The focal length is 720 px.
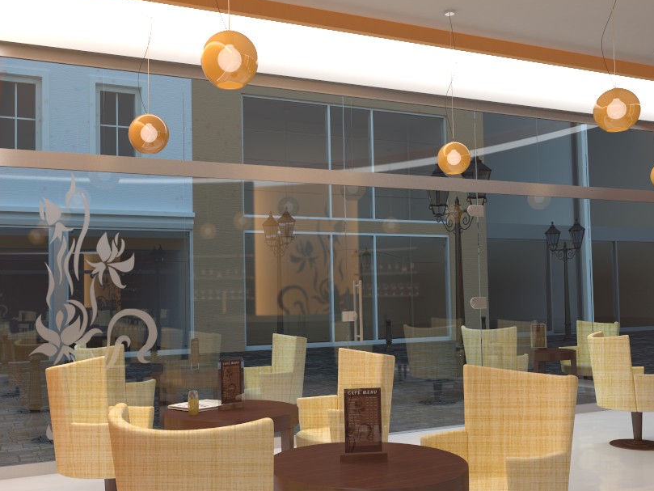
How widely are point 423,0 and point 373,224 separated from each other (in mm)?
2158

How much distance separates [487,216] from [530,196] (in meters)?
0.68

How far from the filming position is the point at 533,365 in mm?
8096

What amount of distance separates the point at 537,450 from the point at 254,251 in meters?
3.61

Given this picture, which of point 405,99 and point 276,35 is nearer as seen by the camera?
point 276,35

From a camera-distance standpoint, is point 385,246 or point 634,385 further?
point 385,246

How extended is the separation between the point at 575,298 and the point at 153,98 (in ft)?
17.3

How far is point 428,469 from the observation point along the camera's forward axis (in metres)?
2.95

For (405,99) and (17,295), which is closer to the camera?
(17,295)

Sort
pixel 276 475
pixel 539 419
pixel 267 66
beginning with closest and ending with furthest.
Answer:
1. pixel 276 475
2. pixel 539 419
3. pixel 267 66

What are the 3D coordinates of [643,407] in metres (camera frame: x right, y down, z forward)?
(2.74, 1.40, 6.30)

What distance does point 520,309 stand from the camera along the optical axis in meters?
8.06

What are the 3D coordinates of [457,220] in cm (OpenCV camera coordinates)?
(140, -27, 776)

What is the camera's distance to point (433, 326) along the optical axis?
7519 millimetres

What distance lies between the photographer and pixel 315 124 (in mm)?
7049

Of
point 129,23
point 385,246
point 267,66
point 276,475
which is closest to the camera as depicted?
point 276,475

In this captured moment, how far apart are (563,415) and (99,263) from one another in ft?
13.4

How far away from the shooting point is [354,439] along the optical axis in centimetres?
311

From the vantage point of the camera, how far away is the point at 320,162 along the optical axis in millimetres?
7044

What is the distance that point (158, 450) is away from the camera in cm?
222

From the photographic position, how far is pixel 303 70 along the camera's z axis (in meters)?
6.93

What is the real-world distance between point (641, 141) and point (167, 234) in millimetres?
6157

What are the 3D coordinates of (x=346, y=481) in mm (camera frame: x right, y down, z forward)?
(75, 916, 2767)
